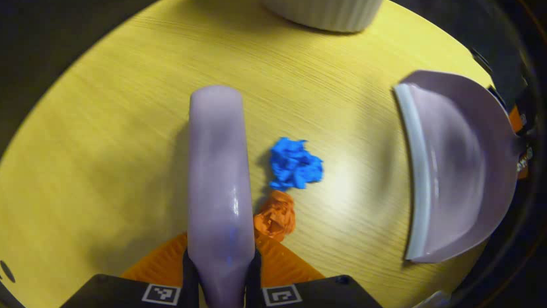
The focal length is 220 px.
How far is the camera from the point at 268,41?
0.718 feet

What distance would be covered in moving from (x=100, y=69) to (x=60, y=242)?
240 mm

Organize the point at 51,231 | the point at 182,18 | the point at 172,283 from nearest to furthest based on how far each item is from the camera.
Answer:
1. the point at 172,283
2. the point at 51,231
3. the point at 182,18

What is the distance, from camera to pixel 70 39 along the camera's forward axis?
0.15m

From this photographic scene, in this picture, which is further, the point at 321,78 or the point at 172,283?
the point at 321,78

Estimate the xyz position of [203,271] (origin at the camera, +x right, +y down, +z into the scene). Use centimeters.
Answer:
(-3.3, 7.4, 9.4)

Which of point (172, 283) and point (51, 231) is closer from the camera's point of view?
point (172, 283)

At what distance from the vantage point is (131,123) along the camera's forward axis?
6.36 inches

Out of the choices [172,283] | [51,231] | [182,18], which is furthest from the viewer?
[182,18]

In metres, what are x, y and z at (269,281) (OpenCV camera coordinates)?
(0.003, 0.071, 0.087)

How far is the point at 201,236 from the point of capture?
10.6cm

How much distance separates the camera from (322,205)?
0.590 feet

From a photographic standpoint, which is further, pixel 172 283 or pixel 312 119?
pixel 312 119

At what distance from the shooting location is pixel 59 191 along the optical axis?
0.416ft

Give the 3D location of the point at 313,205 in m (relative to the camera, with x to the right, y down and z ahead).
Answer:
(0.037, 0.051, 0.178)

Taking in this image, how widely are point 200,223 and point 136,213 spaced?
7.7cm

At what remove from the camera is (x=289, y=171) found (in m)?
0.16

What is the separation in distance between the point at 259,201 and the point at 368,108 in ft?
0.55

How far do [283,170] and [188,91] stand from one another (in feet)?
0.40

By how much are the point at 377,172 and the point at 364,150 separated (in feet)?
0.10

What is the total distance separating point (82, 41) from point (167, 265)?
0.35 meters

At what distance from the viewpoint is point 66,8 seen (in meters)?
0.10

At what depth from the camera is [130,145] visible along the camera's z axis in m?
0.16
